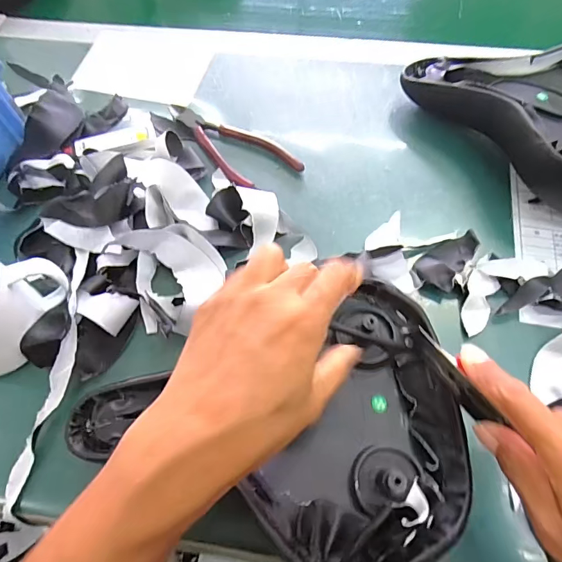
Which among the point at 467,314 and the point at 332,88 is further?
the point at 332,88

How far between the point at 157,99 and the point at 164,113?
0.110ft

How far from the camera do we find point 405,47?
48.7cm

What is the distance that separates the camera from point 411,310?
0.930 feet

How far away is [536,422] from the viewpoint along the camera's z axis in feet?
0.614

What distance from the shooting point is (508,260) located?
13.59 inches

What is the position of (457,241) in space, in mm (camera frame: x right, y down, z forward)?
(155, -35, 353)

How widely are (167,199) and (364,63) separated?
296 millimetres

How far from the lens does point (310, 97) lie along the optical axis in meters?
0.453

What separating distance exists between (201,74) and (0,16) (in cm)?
30.5

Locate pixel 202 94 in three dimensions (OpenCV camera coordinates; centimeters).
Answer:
(-9.0, -21.3, 46.0)

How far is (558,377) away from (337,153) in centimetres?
27.4

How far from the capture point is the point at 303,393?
18.2 cm

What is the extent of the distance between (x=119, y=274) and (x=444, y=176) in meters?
0.319

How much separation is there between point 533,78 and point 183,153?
352 mm

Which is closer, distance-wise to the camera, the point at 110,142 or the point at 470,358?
the point at 470,358

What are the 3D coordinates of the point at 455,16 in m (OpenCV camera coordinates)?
(0.495, -0.752, 1.143)

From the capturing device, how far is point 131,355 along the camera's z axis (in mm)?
321

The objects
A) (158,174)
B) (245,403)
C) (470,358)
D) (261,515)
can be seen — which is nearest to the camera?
(245,403)

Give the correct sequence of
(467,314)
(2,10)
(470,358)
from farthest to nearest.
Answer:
1. (2,10)
2. (467,314)
3. (470,358)

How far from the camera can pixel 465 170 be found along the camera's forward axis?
39.8 cm

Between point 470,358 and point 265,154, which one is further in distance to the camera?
point 265,154

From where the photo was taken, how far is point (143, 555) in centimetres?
15.7
